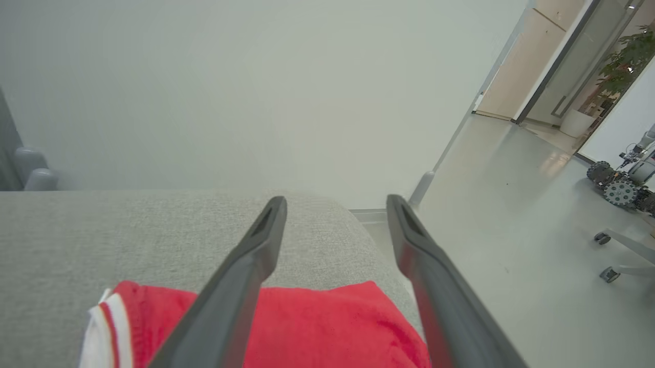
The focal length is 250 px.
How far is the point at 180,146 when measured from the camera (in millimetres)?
470

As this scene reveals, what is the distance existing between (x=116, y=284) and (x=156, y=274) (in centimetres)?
2.3

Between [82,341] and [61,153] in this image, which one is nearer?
[82,341]

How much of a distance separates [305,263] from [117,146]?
0.431 meters

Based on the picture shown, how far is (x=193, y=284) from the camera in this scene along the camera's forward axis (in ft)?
0.586

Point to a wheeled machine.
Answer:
[621,187]

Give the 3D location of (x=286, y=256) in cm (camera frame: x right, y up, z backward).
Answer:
(-3.7, -6.7, -22.7)

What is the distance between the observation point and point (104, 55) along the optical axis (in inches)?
13.96

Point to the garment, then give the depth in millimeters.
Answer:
(317, 327), 177 millimeters

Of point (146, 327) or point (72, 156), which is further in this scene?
point (72, 156)

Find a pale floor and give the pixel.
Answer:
(511, 230)

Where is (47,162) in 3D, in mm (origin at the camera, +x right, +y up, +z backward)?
(-481, 35, -412)

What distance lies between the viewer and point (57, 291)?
0.147 m

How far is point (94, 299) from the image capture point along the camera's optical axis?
151 mm

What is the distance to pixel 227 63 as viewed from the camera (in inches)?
16.24

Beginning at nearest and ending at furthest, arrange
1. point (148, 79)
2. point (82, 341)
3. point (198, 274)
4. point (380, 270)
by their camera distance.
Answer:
point (82, 341) < point (198, 274) < point (380, 270) < point (148, 79)

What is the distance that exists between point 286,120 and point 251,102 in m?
0.074

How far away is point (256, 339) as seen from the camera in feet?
0.536

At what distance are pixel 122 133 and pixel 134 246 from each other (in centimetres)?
34.1

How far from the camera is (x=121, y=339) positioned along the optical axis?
0.436 feet
